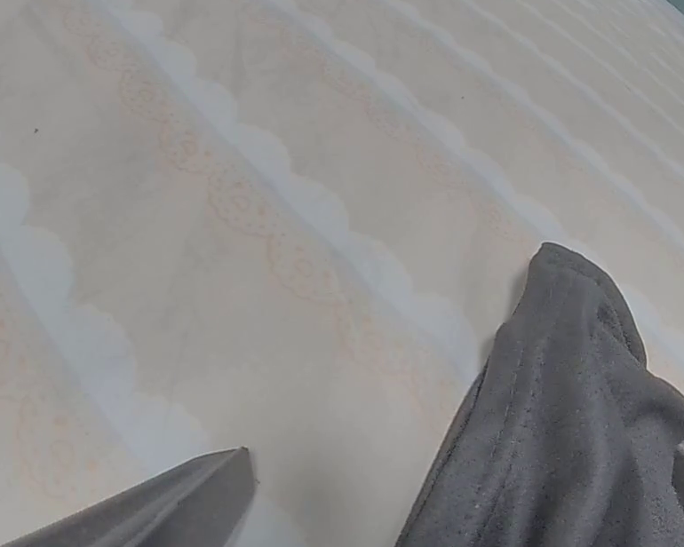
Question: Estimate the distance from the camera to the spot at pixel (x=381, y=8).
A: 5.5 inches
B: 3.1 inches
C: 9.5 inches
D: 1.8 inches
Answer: C

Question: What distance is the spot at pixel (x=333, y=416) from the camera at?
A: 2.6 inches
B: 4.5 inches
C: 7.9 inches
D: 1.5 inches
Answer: B

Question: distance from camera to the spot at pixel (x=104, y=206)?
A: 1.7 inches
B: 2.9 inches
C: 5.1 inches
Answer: C

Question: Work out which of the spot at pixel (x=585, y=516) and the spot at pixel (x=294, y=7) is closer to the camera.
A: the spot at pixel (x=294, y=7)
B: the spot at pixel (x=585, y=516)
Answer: B

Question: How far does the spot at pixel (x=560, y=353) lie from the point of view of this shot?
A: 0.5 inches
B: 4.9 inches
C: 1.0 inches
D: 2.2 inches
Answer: B

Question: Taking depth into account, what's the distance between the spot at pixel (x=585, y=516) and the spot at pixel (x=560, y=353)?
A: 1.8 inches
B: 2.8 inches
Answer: A

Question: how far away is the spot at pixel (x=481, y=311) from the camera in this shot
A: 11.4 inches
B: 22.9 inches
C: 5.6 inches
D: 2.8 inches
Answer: C

